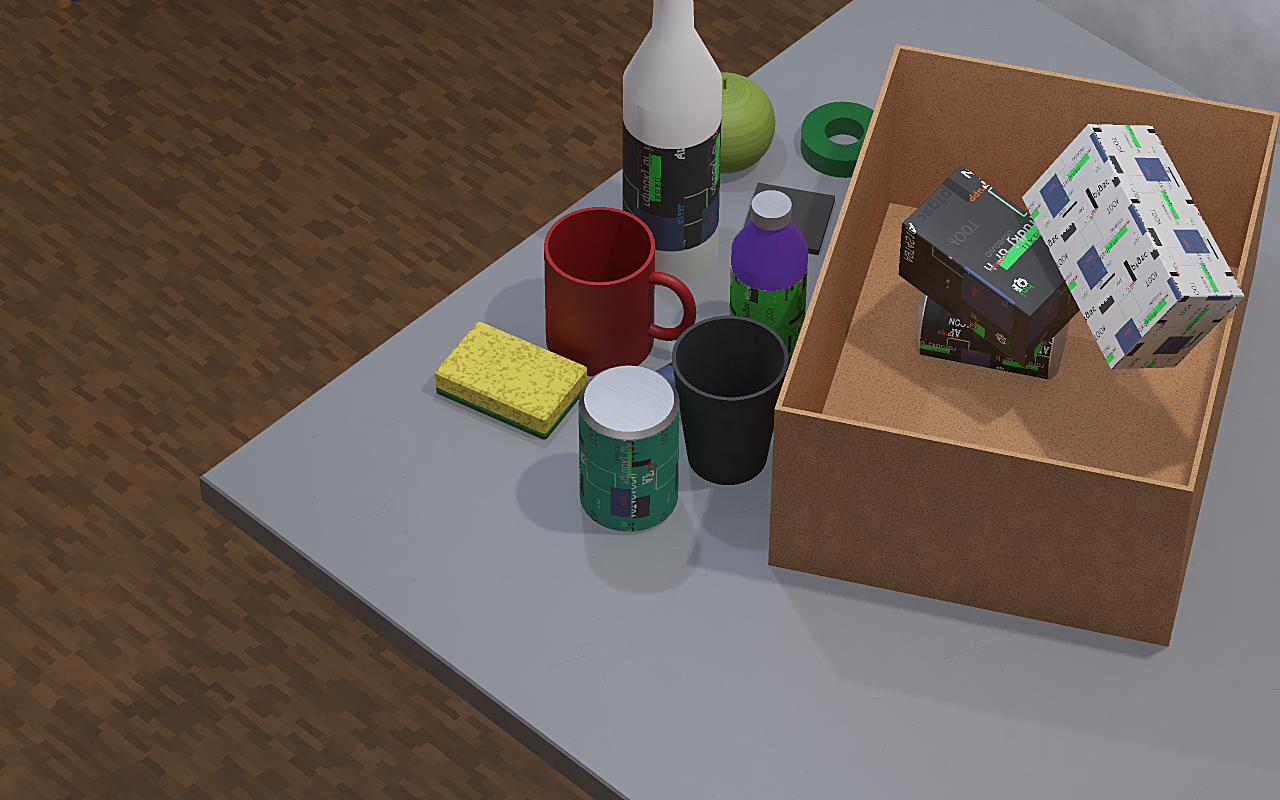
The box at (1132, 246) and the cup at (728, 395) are 0.3 metres apart.
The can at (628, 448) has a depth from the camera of 2.9 metres.
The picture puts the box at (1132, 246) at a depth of 2.9 metres.
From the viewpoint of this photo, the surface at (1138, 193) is 2.9 metres away.
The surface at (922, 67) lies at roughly 3.1 metres from the camera.
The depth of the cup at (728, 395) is 3.0 metres.
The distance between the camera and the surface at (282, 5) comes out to 4.5 metres.
